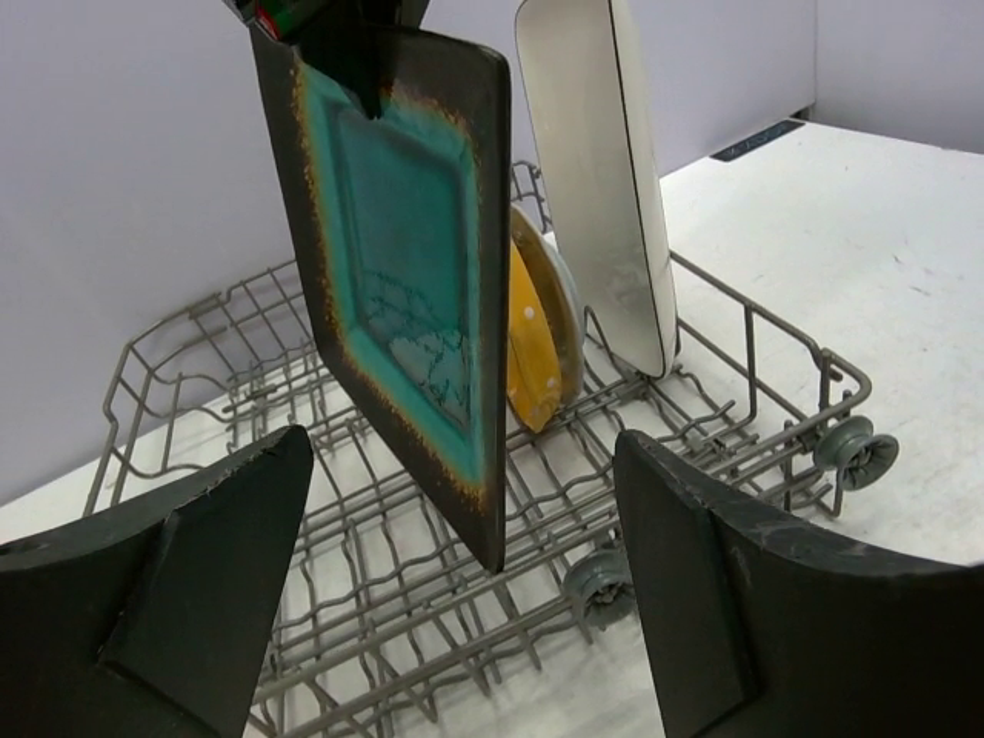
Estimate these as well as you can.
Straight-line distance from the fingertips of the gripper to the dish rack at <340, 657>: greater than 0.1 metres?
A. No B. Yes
B
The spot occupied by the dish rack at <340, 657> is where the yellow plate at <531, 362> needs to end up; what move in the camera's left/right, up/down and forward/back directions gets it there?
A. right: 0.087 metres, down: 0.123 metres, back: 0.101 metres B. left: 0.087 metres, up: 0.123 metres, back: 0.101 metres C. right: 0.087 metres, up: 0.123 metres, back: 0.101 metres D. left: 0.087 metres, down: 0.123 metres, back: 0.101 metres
D
